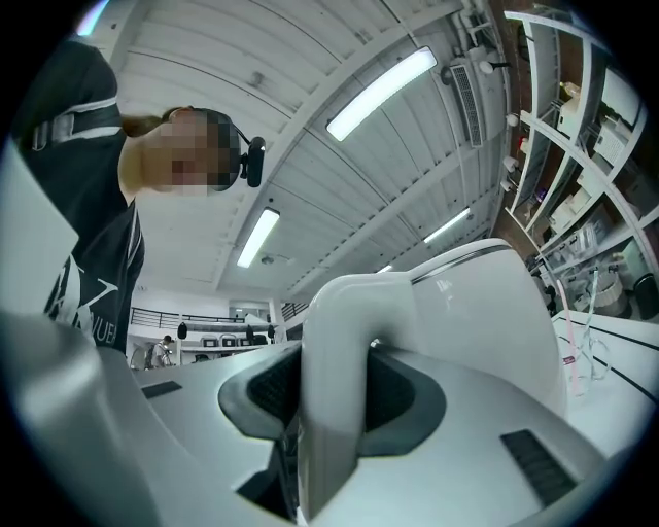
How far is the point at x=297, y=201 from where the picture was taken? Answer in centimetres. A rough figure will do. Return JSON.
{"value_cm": 209}

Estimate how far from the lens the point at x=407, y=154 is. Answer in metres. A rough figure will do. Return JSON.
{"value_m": 1.80}

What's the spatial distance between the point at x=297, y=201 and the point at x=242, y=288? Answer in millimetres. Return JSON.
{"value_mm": 2796}

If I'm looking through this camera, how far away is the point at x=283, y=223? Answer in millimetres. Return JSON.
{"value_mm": 2373}

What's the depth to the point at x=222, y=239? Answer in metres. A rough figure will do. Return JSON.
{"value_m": 2.24}

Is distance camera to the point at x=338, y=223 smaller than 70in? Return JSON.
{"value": false}

